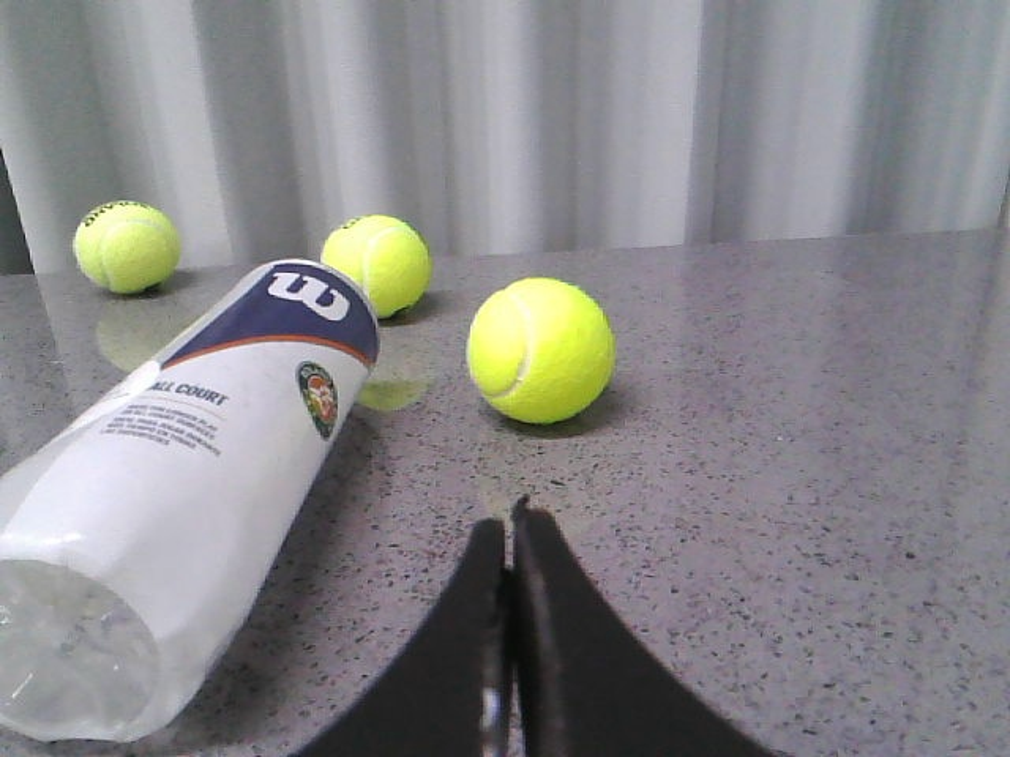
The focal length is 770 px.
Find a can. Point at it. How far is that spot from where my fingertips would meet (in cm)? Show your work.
Where the fingertips would meet: pixel (515, 571), depth ≈ 11.7 cm
Can: pixel (175, 505), depth ≈ 19.3 cm
Forward = object depth − fingertip depth = 19.3 − 11.7 = 7.6 cm
Right of the fingertips ≈ -8.4 cm
Down from the fingertips ≈ 0.4 cm
Total distance = √(forward² + right² + down²) = √(7.6² + (-8.4)² + 0.4²) = 11.3 cm
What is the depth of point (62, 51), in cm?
58.4
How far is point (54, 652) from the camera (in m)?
0.183
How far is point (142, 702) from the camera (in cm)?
18.6
